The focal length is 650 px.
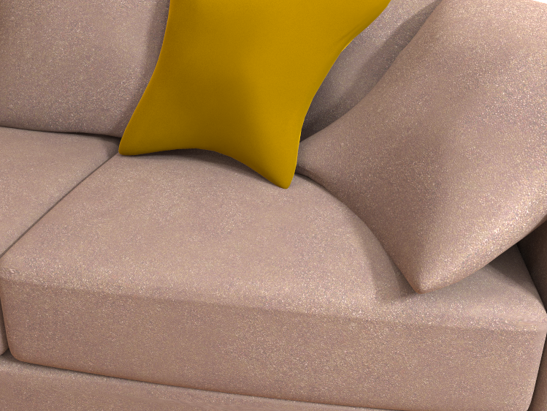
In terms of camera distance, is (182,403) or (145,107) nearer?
(182,403)

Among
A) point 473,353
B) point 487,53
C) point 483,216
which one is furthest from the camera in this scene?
point 487,53

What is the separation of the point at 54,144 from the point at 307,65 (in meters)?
0.77

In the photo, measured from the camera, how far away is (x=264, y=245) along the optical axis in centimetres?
126

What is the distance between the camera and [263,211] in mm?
1376

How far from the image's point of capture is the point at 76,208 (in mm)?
1411

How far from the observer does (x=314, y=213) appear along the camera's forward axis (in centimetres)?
137

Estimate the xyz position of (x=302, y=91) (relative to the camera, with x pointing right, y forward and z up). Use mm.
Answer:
(68, 1493, 263)

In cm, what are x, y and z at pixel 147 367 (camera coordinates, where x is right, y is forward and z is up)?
(-24, 125, -31)

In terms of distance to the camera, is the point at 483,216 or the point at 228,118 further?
the point at 228,118

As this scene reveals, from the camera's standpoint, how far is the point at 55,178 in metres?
1.57

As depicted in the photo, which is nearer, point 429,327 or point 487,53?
point 429,327

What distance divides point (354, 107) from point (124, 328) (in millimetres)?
741

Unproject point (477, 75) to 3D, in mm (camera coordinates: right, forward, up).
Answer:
(383, 1209, 243)

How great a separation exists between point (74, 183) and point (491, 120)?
0.99m

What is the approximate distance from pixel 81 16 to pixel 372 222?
1.03 m

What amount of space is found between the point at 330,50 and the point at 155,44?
55 cm

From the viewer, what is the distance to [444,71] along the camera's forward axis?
129cm

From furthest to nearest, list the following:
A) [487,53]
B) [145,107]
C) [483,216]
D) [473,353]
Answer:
[145,107] → [487,53] → [473,353] → [483,216]

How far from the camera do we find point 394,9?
1641 millimetres

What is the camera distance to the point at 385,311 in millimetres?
1134

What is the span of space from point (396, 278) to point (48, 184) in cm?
86

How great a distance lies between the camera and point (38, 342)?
1.27 metres
